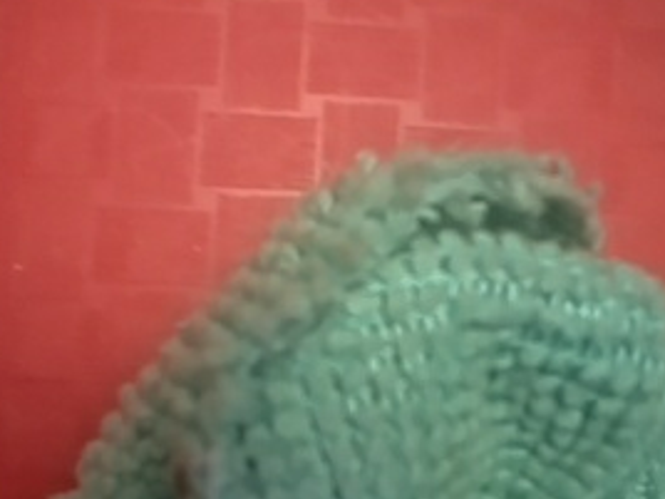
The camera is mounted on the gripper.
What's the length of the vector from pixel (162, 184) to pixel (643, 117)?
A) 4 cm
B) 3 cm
A) 4 cm
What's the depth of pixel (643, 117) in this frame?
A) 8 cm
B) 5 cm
A) 8 cm
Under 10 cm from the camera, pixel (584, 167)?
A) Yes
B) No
A) Yes
